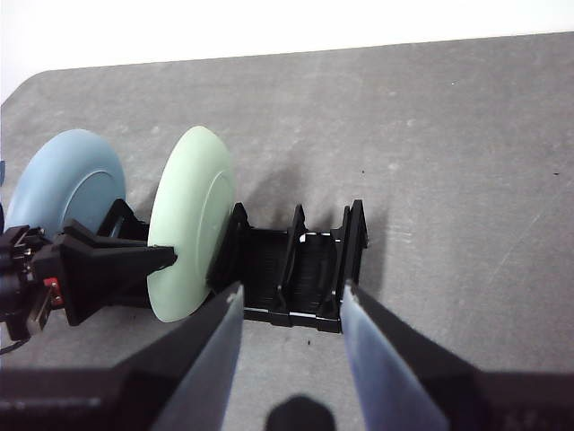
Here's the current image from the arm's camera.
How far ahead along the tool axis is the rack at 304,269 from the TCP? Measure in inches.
11.8 in
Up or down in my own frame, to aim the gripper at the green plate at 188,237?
down
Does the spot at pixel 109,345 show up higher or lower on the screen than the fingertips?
lower
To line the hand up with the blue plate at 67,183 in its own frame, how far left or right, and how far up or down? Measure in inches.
left: 8.8 in and down: 1.8 in
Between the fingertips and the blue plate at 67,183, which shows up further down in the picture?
the fingertips
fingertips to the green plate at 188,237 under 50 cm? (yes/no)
yes
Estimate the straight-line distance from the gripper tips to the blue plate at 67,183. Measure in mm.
353 mm
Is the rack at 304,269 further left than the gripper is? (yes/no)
no
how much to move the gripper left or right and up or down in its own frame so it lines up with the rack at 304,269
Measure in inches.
right: 0.5 in and down: 6.2 in
